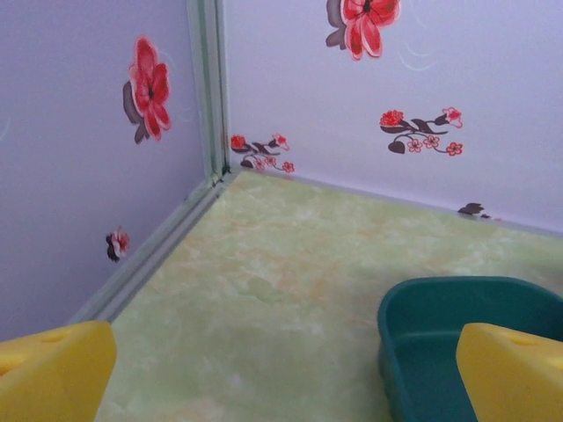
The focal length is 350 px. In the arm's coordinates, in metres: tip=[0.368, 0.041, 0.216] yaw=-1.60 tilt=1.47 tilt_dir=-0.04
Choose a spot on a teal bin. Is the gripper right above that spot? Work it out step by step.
Teal bin: at (423, 314)
Spot straight below the gripper: below the picture
Error right in the picture: about 0.129 m
Error up in the picture: about 0.137 m
Picture right, in the arm's axes = (cos(yaw), sin(yaw)) = (cos(-1.60), sin(-1.60)) = (-0.029, -1.000)
Picture up, in the arm's axes = (-sin(yaw), cos(yaw)) = (1.000, -0.029)
Move = error right * picture right + error up * picture up = 0.129 * (-0.029, -1.000) + 0.137 * (1.000, -0.029) = (0.133, -0.133) m
New position = tip + move = (0.368, 0.041) + (0.133, -0.133) = (0.501, -0.092) m
Length of the move = sqrt(0.133^2 + (-0.133)^2) = 0.188 m
Lined up (within 0.02 m)? 0.188 >= 0.02, so no
